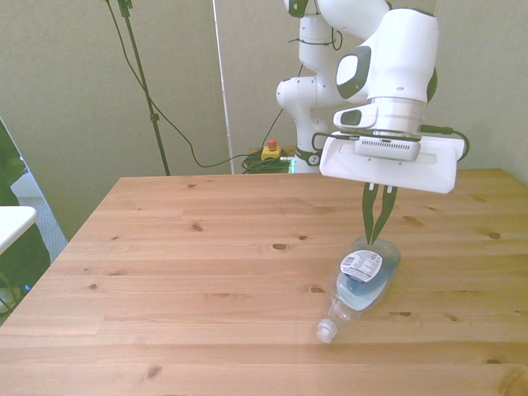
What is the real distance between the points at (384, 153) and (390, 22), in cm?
18.7
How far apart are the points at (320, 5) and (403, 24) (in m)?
0.28
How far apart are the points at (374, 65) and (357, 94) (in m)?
0.06
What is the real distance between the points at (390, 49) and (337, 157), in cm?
17.2
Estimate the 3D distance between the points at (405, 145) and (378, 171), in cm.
5.4
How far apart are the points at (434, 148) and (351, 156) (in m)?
0.12
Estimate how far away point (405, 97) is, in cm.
46.1
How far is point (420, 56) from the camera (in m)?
0.45
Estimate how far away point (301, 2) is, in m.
0.79
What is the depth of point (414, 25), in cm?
44.7
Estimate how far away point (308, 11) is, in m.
0.82
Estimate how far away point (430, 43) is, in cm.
45.2
